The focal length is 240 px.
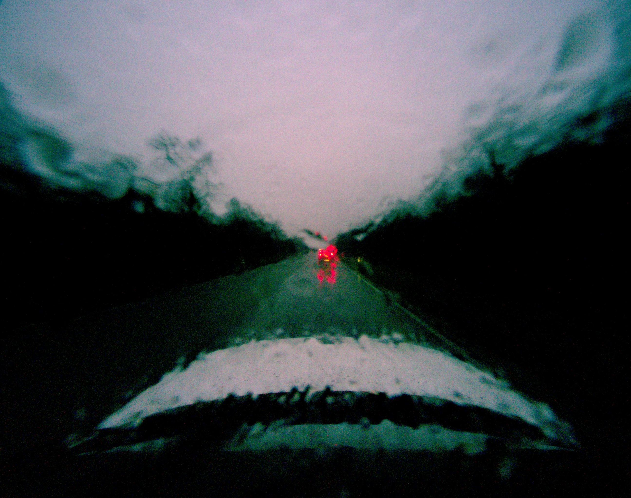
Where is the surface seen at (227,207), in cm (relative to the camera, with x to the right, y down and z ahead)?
(-1363, -585, 3501)

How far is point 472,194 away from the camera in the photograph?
40.6ft

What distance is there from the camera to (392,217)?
24703mm

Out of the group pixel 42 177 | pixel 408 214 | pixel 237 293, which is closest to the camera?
pixel 237 293

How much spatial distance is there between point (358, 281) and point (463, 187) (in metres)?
9.72

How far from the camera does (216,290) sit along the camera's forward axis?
896cm

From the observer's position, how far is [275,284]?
10.4 m

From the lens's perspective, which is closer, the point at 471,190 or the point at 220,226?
the point at 471,190

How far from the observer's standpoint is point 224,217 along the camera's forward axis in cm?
2869

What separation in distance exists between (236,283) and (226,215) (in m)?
20.8

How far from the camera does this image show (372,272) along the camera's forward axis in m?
14.4

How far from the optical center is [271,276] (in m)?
14.0

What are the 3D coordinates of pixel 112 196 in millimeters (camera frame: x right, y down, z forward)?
(-11083, -2711, 12641)

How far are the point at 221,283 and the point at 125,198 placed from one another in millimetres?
8526

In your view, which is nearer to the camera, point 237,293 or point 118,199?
point 237,293

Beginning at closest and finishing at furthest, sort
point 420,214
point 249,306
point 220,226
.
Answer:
point 249,306, point 420,214, point 220,226

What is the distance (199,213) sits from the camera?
69.7 feet

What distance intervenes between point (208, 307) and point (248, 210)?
103 ft

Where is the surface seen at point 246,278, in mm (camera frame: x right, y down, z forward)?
(-3819, 1609, 12329)

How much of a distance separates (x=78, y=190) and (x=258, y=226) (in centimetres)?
2660

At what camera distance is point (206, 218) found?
22.9 metres

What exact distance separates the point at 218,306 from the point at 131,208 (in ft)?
39.0

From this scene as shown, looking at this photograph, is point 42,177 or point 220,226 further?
point 220,226
